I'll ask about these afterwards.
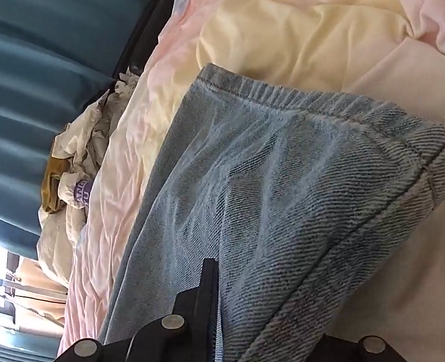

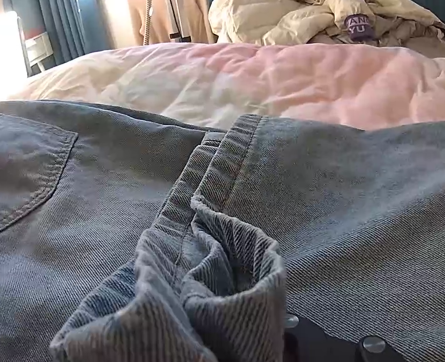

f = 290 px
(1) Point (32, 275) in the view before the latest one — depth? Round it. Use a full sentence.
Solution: Seen from the camera, point (32, 275) in the view before the latest one lies at a depth of 52 inches.
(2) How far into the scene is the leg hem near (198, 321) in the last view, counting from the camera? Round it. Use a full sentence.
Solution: The estimated depth of the leg hem near (198, 321) in the last view from the camera is 3 inches.
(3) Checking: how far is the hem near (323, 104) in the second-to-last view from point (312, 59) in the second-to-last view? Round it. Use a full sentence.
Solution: The vector from the hem near (323, 104) in the second-to-last view to point (312, 59) in the second-to-last view has a length of 2 inches.
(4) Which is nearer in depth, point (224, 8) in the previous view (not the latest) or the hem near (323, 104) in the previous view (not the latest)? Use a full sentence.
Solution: Of the hem near (323, 104) in the previous view (not the latest) and point (224, 8) in the previous view (not the latest), the one nearer the lens is the hem near (323, 104) in the previous view (not the latest).
